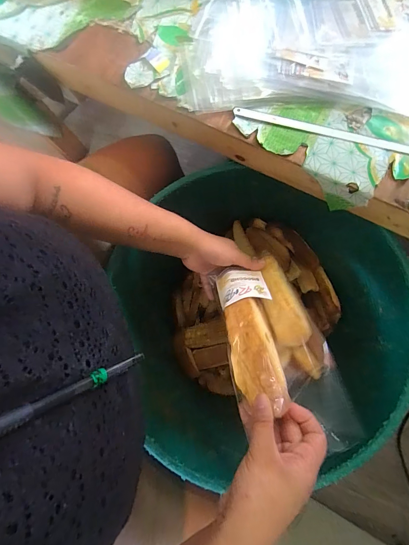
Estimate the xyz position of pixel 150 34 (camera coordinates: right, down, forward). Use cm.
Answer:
(-6.9, -31.2, 38.2)

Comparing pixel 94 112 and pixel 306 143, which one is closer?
pixel 306 143

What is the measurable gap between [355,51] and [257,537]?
0.49 m

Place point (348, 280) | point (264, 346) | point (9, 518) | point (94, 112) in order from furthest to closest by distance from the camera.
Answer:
point (94, 112)
point (348, 280)
point (264, 346)
point (9, 518)

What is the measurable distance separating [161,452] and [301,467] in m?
0.22

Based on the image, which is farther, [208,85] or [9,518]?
[208,85]

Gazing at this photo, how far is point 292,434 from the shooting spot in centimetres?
28.6

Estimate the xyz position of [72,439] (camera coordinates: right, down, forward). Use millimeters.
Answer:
(-76, 97, 193)

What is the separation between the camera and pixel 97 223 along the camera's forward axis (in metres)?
0.35

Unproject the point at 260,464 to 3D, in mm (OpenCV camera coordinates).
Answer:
(45, 149, 243)

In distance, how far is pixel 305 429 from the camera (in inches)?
11.14

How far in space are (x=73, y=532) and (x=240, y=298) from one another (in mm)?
252

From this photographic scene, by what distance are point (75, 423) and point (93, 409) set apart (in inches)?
0.61

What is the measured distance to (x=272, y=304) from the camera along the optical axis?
1.280ft

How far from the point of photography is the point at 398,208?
0.33 metres

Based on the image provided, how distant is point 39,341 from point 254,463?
0.602 ft

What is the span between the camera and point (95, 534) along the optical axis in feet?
0.65

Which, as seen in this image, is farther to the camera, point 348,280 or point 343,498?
point 343,498

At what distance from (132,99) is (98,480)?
0.41 metres

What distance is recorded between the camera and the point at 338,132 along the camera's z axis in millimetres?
341

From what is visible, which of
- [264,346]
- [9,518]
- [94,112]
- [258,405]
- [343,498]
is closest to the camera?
[9,518]

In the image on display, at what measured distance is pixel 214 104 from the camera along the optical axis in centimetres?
35.1

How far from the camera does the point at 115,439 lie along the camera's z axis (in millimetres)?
222
